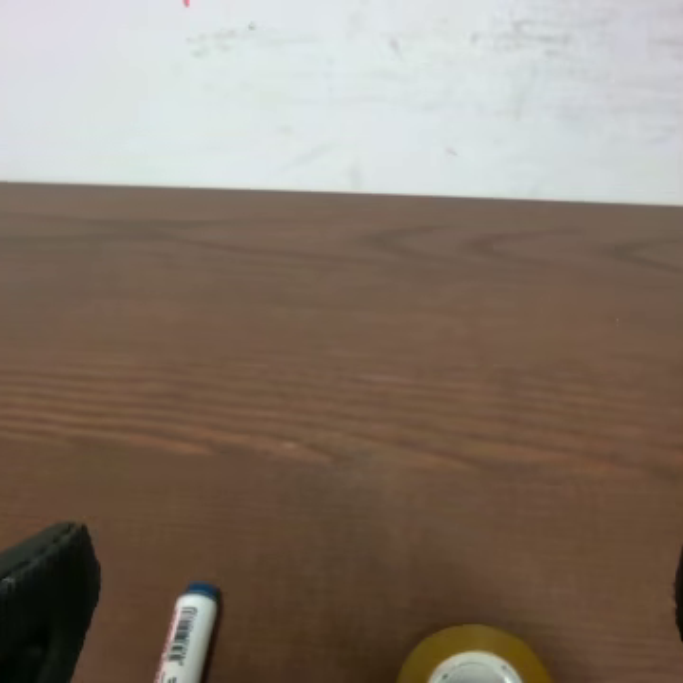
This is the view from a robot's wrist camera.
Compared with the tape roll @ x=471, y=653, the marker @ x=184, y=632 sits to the left in the photo.
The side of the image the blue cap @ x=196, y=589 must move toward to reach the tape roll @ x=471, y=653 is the right.
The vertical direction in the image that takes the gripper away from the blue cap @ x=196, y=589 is up.
